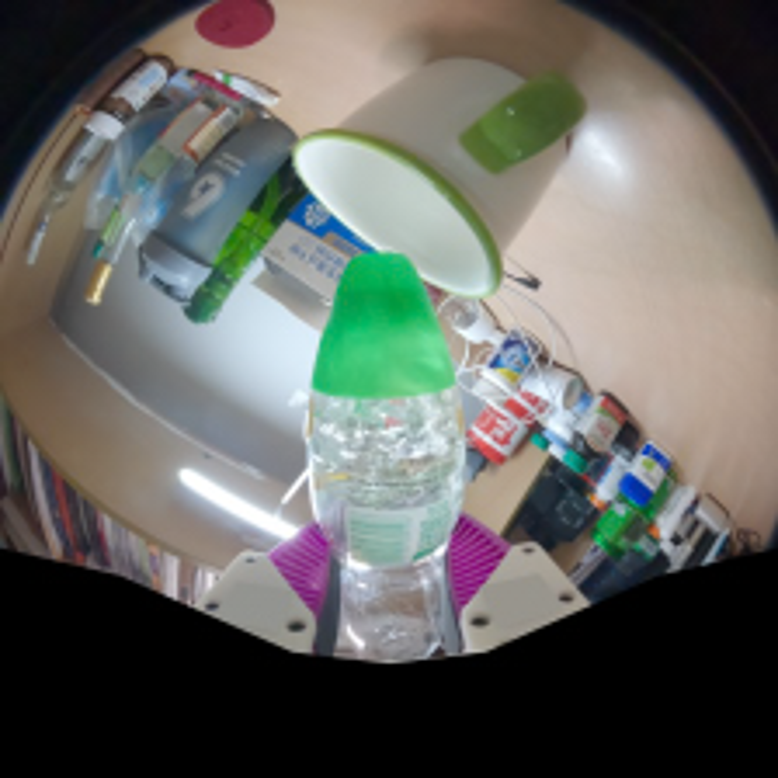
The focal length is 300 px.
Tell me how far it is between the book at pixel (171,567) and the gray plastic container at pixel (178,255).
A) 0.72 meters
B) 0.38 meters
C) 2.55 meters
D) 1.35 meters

B

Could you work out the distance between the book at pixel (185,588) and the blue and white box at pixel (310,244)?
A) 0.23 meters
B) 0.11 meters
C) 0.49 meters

C

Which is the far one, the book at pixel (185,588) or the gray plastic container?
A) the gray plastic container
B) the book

B

